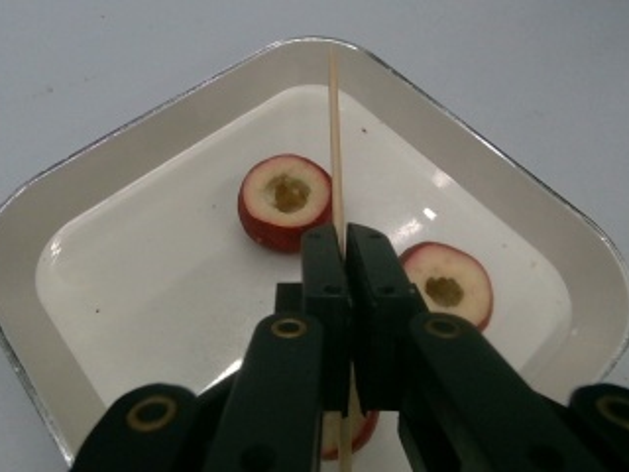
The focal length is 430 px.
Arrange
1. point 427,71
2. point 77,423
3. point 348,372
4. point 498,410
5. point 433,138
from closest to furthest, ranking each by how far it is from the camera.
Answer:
point 498,410 → point 348,372 → point 77,423 → point 433,138 → point 427,71

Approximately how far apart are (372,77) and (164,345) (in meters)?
0.120

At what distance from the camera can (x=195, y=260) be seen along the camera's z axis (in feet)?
0.447

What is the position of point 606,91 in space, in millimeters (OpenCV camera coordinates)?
(126, -62, 188)

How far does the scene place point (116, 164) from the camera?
0.465 ft

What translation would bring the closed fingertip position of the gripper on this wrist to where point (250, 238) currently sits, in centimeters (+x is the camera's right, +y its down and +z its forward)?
(-2.6, -0.7, 2.8)

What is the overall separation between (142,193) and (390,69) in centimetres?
10.0

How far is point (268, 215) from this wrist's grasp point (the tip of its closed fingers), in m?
0.025

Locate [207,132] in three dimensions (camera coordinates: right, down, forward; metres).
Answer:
(-0.040, -0.039, 0.158)

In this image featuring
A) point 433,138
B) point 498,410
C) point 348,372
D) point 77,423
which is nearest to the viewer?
point 498,410

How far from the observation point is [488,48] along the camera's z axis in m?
0.196

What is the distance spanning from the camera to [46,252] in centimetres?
13.4

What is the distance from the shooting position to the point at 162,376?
4.70 inches

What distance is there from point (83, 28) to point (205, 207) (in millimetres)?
114

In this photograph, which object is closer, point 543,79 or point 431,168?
point 431,168

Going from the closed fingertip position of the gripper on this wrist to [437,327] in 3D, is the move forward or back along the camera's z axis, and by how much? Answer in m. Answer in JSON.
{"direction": "back", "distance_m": 0.044}

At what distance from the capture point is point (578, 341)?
0.129 m

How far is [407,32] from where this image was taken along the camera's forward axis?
0.198m

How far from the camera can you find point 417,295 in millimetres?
77

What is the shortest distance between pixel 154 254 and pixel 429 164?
0.103m

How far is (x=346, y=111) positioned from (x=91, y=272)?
110mm

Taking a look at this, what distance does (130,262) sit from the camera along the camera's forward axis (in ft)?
0.442

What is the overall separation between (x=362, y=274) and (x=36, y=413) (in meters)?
0.102

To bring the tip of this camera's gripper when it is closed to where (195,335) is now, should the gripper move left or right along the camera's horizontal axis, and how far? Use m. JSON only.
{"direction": "left", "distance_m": 0.040}

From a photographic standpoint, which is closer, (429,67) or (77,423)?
(77,423)

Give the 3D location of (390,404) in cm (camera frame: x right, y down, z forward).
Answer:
(1.3, 3.0, 7.6)

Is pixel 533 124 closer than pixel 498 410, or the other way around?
pixel 498 410
